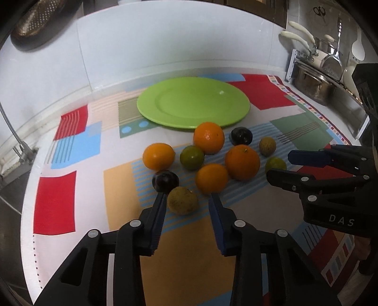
> Where along the depth axis is the white tiled wall seen at <179, 42>, counting from the camera? A rough figure will do. Reply in plain English.
The white tiled wall seen at <179, 42> sits about 27 cm away.
> Where along the depth axis is the green plate seen at <193, 103>, counting from the camera? A rough figure will do. Reply in plain English.
The green plate seen at <193, 103> sits about 27 cm away.
> Where along the depth axis is the brownish-yellow fruit seen at <182, 200>, counting from the camera? A rough figure will do. Reply in plain English.
The brownish-yellow fruit seen at <182, 200> sits about 13 cm away.
> Where along the depth axis is point <263, 194>, counting from the camera? A rough figure will do. Reply in plain English.
Point <263, 194> sits about 15 cm away.
> Where along the depth axis is point <182, 235>, counting from the camera? A rough figure will do. Reply in plain English.
Point <182, 235> sits about 13 cm away.
> Where along the depth axis is point <170, 252>, counting from the camera? A rough figure will do. Reply in plain English.
Point <170, 252> sits about 11 cm away.
> I wonder if point <233, 247> is further away from the camera than point <175, 116>. True or false?
False.
> Is the gap between the camera and point <218, 110> smaller than 20 cm? True or false?
False.
